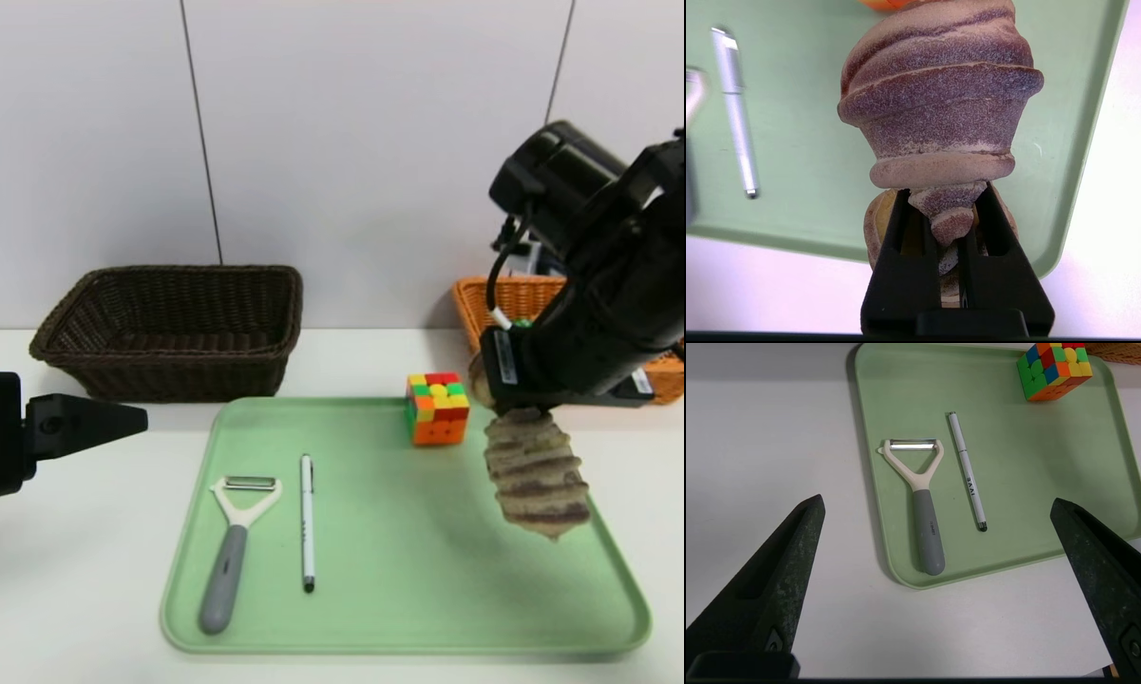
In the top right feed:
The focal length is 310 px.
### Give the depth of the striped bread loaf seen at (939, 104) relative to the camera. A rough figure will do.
The striped bread loaf seen at (939, 104) appears at a camera distance of 8 cm.

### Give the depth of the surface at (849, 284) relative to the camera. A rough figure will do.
The surface at (849, 284) appears at a camera distance of 30 cm.

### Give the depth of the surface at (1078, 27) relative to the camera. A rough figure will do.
The surface at (1078, 27) appears at a camera distance of 20 cm.

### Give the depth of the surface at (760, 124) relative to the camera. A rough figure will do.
The surface at (760, 124) appears at a camera distance of 26 cm.

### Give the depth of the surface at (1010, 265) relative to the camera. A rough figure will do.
The surface at (1010, 265) appears at a camera distance of 7 cm.

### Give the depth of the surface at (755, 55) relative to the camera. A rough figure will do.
The surface at (755, 55) appears at a camera distance of 24 cm.

